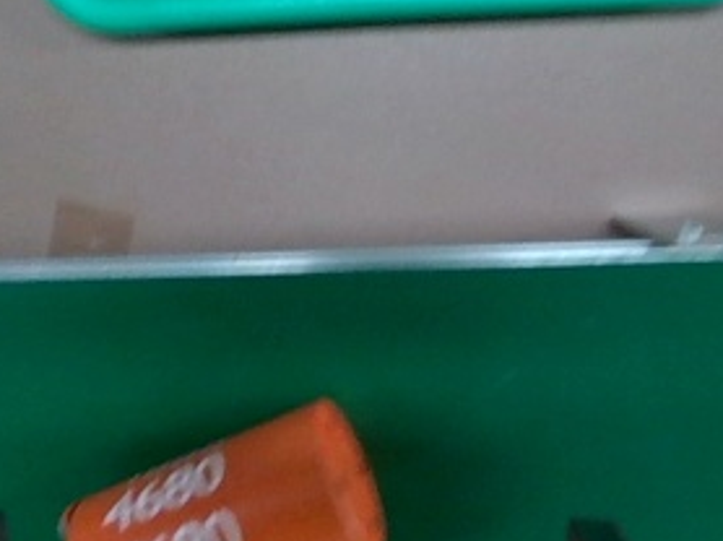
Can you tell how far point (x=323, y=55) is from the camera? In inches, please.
About 13.8 inches from the camera.
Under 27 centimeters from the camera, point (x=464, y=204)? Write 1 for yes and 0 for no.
0
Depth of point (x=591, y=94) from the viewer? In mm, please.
The depth is 348 millimeters.
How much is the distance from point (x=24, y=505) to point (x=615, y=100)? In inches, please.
That's roughly 9.2 inches.
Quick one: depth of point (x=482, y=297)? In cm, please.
I'd estimate 29.2 centimeters.
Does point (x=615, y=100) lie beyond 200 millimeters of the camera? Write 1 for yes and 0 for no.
1
